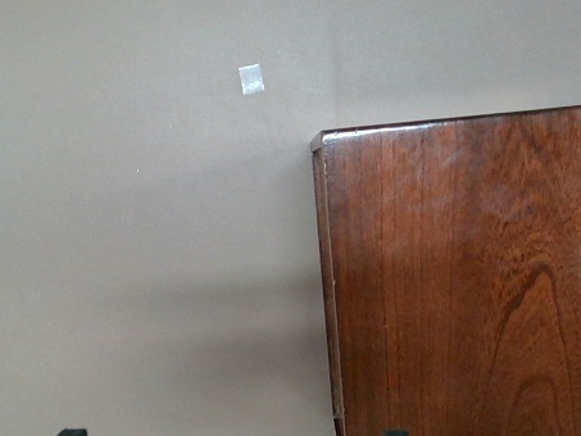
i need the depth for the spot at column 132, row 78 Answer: That's 22 inches.
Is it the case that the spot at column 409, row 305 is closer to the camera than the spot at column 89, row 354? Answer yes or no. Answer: Yes.
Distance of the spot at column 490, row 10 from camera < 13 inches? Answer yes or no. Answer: No.
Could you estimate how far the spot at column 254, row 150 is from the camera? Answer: It's about 22 inches away.
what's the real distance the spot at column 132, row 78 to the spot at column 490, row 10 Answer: I get 16 inches.
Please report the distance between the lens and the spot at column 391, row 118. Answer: The depth is 22 inches.
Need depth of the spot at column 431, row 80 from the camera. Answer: Around 22 inches.
